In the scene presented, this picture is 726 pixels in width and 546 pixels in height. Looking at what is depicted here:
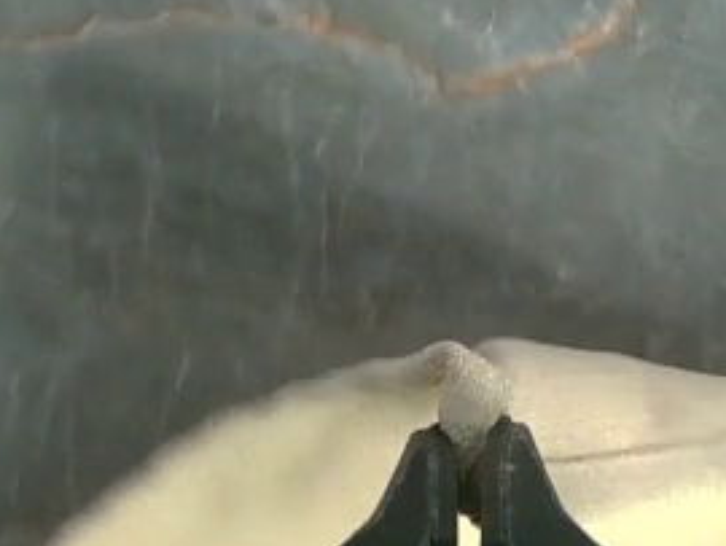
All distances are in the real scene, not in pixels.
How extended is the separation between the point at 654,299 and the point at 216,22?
0.163 metres

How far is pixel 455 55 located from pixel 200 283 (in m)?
0.096

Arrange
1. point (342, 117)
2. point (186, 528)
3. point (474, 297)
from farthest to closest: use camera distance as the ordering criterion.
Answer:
point (474, 297) → point (342, 117) → point (186, 528)

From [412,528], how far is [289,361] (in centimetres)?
18.0

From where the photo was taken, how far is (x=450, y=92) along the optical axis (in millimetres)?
297

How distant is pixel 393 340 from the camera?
295mm

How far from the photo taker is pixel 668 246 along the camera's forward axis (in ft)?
1.101

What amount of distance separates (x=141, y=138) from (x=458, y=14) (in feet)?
0.313

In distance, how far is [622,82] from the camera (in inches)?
12.71

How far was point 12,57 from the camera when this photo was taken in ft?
0.815

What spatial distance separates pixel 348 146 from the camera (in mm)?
285

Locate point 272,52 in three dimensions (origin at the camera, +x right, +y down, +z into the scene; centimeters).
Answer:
(-2.2, -5.6, 27.4)

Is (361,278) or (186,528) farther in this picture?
(361,278)

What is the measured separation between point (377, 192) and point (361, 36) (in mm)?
41

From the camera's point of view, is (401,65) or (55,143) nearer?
(55,143)

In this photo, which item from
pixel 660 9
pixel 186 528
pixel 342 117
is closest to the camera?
pixel 186 528

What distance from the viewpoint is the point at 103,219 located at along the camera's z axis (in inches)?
10.20

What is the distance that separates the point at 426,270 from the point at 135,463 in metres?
0.093

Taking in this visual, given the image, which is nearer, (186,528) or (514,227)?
(186,528)

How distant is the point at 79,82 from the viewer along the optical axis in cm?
25.5

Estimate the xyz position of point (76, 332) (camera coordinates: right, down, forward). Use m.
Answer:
(-0.067, 0.014, 0.258)

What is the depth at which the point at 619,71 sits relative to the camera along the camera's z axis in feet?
1.057

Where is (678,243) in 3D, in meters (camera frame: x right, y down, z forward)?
(0.104, -0.010, 0.338)
